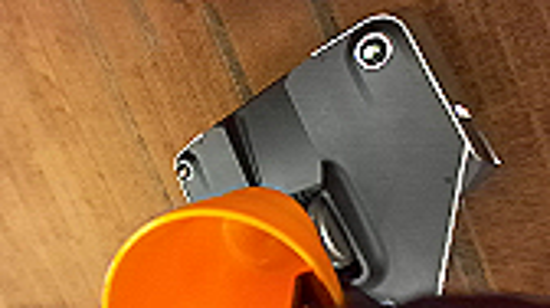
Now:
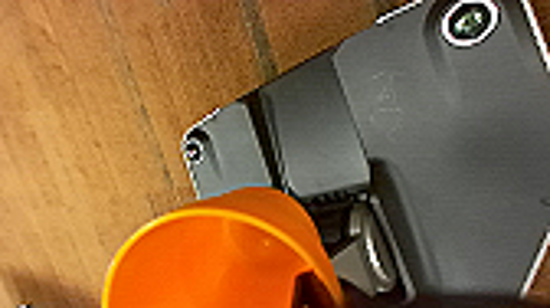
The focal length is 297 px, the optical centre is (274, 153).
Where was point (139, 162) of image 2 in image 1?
[140, 188]
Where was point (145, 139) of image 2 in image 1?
[145, 166]
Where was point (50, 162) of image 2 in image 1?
[57, 197]
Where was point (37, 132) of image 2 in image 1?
[44, 170]
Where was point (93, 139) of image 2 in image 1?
[97, 171]
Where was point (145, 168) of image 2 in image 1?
[147, 193]
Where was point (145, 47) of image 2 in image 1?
[138, 85]
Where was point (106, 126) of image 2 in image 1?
[108, 158]
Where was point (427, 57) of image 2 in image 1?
[350, 79]
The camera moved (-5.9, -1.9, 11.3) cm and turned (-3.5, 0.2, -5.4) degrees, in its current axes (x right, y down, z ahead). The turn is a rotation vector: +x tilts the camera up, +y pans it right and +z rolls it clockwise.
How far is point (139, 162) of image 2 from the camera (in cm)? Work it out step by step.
In image 1: (140, 188)
Lens distortion: small
Without the rotation = (140, 188) rotated by (3.5, -0.2, 5.4) degrees = (137, 157)
Parallax in y = 157 - 162 = -5 px, too small to triangulate
Estimated depth ≈ 129.0 cm
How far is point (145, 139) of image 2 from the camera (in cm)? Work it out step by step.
In image 1: (145, 166)
Lens distortion: small
Without the rotation = (145, 166) rotated by (3.5, -0.2, 5.4) degrees = (144, 136)
Parallax in y = 136 - 139 = -3 px, too small to triangulate
Estimated depth ≈ 121.7 cm
